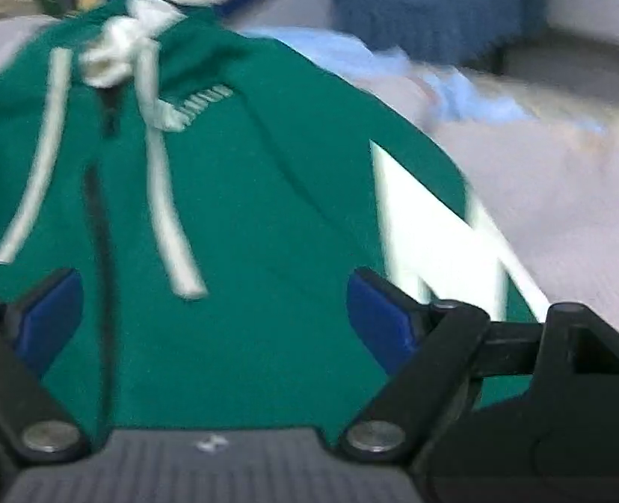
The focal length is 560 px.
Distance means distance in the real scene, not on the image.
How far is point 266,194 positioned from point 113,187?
135mm

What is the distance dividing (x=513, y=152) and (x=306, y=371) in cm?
29.1

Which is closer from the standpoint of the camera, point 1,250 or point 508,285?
point 508,285

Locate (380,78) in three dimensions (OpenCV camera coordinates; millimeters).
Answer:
(71, -161, 504)

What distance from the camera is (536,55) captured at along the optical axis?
1788 mm

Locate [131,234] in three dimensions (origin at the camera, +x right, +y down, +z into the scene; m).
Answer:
(-0.126, -0.010, 0.377)

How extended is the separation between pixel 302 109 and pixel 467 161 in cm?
15.6

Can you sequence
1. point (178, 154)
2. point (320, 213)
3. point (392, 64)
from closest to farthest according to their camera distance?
point (320, 213)
point (178, 154)
point (392, 64)

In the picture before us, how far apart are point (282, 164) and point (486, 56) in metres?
1.360

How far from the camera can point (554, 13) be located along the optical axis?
6.116ft

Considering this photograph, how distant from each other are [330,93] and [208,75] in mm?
140

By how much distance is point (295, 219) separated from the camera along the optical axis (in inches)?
13.76

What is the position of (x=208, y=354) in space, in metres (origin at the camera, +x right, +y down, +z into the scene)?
(-0.054, 0.058, 0.298)

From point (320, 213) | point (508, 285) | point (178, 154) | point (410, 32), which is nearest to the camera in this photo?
point (508, 285)

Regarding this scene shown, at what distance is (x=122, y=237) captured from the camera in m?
0.379

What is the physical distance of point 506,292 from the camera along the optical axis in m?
0.285

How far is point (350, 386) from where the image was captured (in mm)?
273

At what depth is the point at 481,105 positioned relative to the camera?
0.543 meters

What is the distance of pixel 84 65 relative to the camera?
53.9 centimetres

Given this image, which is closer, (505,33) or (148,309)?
(148,309)

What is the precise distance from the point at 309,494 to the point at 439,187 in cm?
30.2

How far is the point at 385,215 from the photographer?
0.333 meters

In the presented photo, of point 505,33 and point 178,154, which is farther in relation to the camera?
point 505,33
